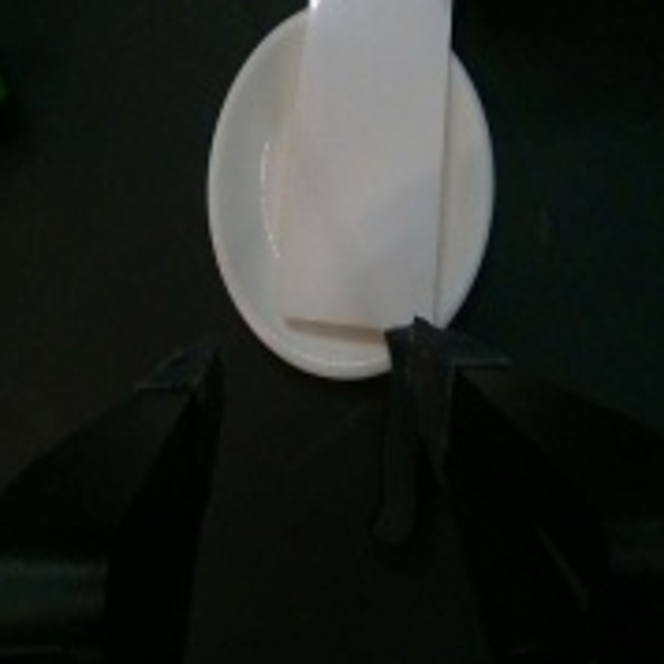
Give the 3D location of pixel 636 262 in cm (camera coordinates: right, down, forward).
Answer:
(9.5, -1.6, 18.9)

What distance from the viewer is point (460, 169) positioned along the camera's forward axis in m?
0.184

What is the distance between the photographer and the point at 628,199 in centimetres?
18.9

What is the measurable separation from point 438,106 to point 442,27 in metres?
0.019

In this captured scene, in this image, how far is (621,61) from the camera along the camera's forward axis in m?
0.188

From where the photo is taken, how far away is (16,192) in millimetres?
210

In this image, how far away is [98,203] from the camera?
205mm

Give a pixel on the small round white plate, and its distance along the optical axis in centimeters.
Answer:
[255,184], 19.2 centimeters

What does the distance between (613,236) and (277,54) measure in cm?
11.6

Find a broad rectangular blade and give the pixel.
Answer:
(378,117)

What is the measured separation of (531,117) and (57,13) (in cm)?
17.2

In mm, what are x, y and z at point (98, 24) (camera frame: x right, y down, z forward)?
(-86, -85, 205)

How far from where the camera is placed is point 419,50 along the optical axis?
183 mm

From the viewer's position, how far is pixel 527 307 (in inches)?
7.51

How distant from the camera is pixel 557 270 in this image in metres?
0.191

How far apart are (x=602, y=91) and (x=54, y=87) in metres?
0.191
